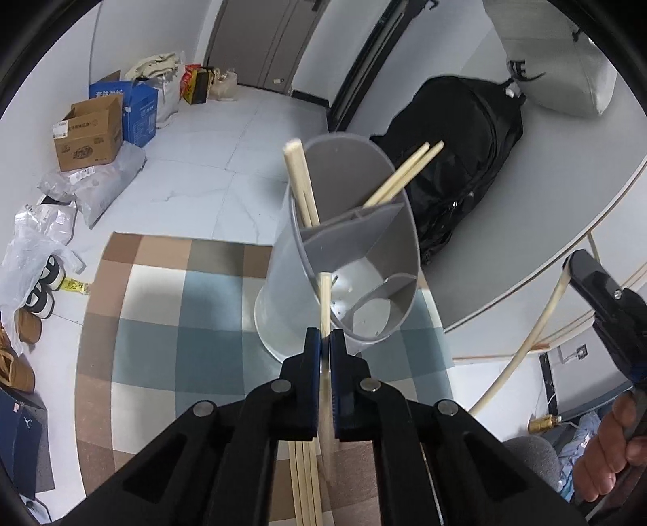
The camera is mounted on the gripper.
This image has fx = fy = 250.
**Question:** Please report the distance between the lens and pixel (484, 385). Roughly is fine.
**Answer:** 88 cm

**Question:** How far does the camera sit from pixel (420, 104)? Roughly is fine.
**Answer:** 35 cm

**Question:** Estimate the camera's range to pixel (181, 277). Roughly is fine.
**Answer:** 23 cm

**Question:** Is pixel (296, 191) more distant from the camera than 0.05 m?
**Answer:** yes

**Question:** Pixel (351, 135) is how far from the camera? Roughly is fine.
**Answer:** 14 cm

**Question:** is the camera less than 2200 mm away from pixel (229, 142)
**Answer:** yes

